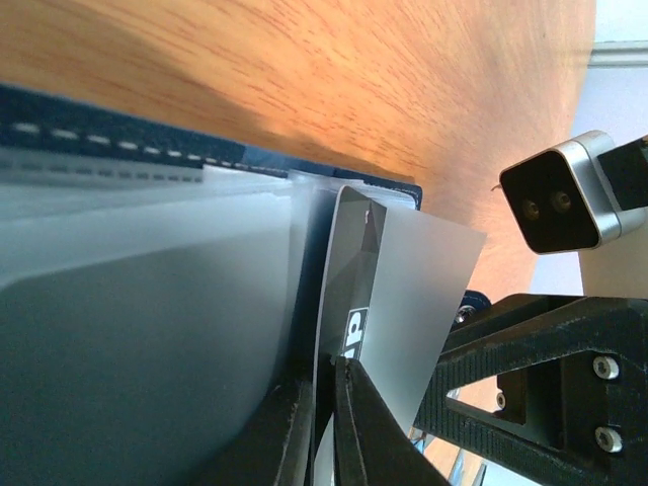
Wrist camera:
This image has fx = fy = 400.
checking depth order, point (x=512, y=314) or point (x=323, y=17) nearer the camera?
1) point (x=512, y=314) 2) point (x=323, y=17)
2
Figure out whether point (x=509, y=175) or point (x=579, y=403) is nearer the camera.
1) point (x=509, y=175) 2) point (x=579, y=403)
2
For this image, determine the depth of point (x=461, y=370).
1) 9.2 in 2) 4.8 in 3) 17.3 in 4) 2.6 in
2
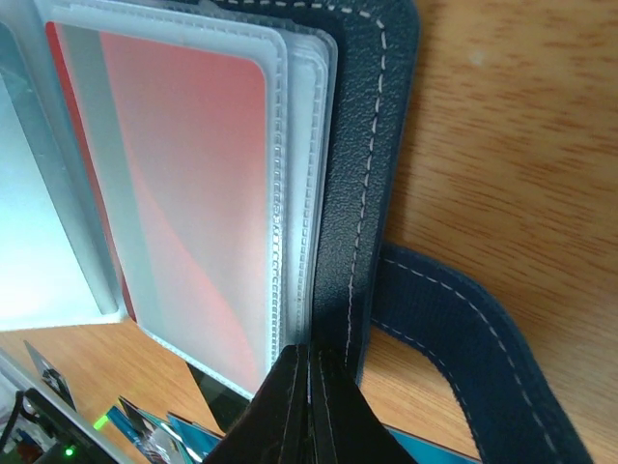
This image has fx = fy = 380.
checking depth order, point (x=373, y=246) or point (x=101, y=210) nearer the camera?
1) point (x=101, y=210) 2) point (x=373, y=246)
2
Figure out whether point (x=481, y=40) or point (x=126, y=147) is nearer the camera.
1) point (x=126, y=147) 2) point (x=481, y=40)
2
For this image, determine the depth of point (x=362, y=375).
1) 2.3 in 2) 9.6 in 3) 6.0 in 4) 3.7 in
4
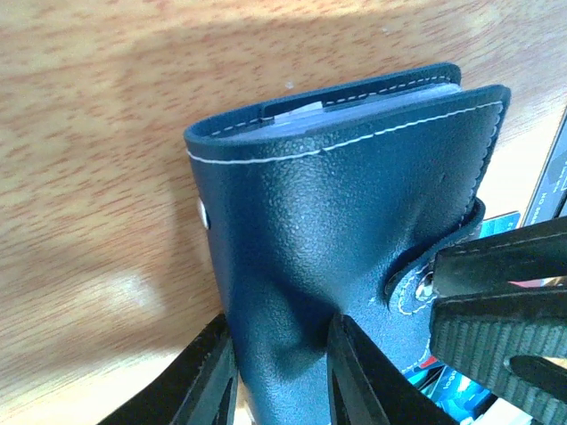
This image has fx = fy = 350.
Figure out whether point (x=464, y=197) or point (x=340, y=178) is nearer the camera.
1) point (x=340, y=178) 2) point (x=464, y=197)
1
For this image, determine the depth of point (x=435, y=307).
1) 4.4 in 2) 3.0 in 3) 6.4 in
2
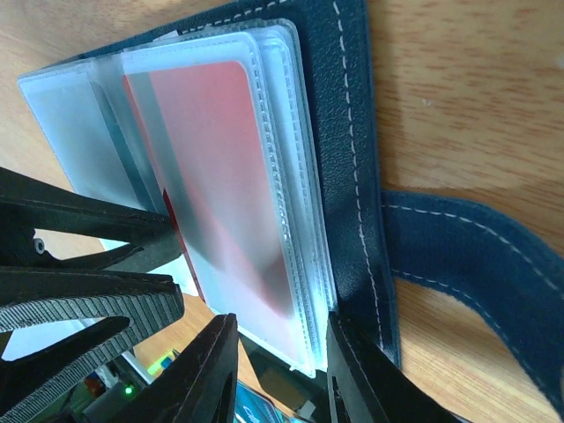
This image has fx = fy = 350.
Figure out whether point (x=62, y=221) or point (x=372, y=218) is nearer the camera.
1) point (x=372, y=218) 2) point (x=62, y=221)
1
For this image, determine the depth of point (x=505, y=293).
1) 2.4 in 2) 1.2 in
1
